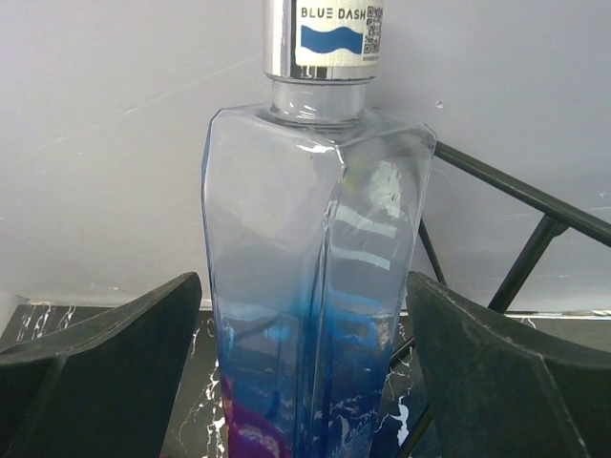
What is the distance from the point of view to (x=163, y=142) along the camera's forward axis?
0.204 m

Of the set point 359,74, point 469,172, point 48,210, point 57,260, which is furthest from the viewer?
point 57,260

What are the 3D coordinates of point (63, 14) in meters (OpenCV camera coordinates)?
(-0.095, -0.086, 0.146)

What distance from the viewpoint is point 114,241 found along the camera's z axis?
34.3 cm

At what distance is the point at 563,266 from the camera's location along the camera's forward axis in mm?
231

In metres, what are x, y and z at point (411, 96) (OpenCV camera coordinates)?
(0.042, -0.055, 0.149)

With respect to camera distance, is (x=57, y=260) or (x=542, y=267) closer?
(x=542, y=267)

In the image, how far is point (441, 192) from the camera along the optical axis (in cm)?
19.5

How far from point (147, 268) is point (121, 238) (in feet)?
0.208

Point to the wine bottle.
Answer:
[305,239]

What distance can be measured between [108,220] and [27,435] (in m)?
0.276

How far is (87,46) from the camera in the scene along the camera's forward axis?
156 millimetres

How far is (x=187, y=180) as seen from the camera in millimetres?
231

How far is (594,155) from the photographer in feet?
0.520

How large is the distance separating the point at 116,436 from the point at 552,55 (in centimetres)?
17.0

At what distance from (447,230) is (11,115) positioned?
0.848 feet

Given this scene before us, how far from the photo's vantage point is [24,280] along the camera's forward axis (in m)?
0.543

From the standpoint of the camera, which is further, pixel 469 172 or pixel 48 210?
pixel 48 210
